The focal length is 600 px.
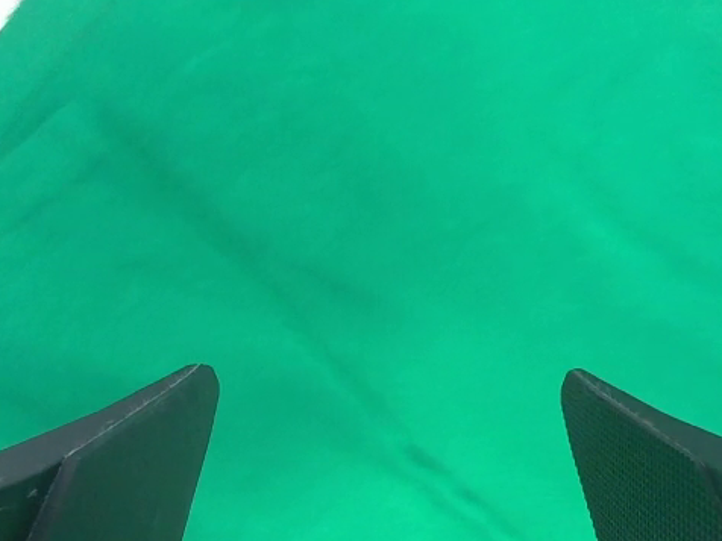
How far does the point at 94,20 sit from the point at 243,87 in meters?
0.053

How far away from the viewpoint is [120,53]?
213mm

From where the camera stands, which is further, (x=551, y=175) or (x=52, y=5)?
(x=551, y=175)

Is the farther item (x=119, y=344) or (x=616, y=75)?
(x=616, y=75)

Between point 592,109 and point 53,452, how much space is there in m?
0.227

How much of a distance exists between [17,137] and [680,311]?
10.66 inches

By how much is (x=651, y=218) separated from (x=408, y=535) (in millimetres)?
171

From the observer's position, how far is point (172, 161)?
0.718 ft

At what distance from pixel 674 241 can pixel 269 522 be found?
20.8cm

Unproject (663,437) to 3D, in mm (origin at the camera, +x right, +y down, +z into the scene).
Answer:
(49, 27, 93)

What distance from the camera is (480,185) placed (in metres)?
0.237

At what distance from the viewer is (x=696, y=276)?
0.256 meters

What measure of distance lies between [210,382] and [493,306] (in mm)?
131

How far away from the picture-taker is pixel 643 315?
25.4 centimetres

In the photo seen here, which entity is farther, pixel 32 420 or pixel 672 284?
pixel 672 284

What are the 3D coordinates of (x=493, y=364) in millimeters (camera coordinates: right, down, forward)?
(56, 39, 245)

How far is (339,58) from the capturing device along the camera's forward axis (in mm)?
225

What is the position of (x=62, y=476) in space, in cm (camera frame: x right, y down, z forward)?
(-4.2, 2.9, 8.3)

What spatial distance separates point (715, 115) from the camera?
25.0 centimetres

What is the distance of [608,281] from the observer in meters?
0.250

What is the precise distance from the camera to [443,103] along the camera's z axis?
0.762 feet
